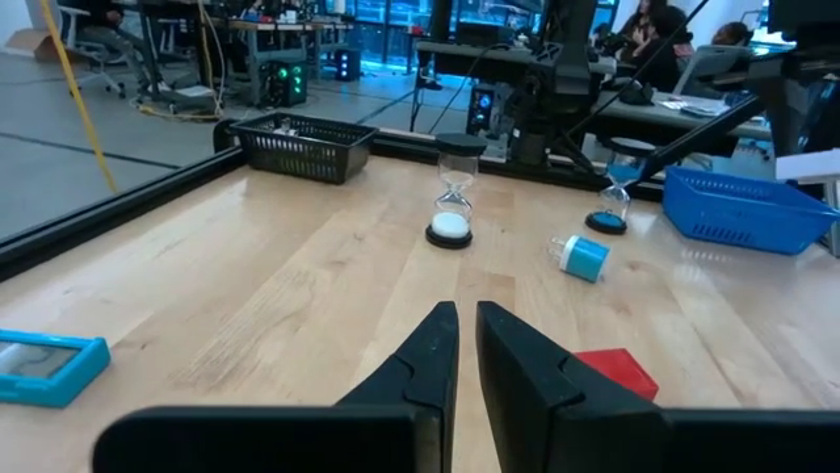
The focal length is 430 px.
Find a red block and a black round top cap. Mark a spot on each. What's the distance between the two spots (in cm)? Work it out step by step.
Red block: at (617, 365), depth ≈ 25.5 cm
Black round top cap: at (456, 143), depth ≈ 36.7 cm
Gap across the image ≈ 18.2 cm
Depth gap = 36.7 - 25.5 = 11.2 cm
Total distance = √(gap across the image² + depth gap²) = √(18.2² + 11.2²) = 21.4 cm
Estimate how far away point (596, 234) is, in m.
0.47
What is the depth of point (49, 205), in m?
2.09
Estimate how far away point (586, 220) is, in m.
0.49
